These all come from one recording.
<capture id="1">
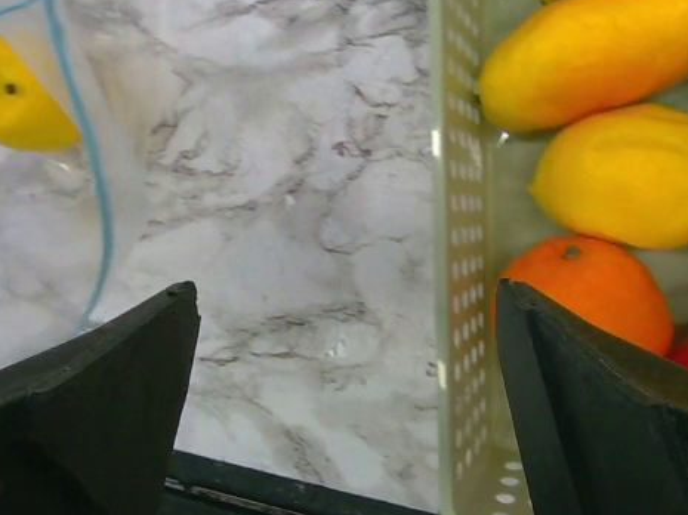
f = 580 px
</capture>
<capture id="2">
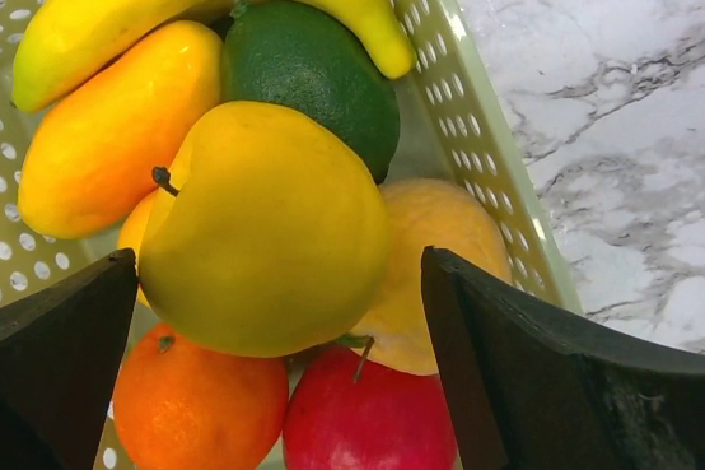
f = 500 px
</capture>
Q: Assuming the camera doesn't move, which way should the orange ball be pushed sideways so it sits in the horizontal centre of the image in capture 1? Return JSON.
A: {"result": "left"}
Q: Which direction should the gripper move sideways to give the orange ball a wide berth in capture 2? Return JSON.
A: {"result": "right"}
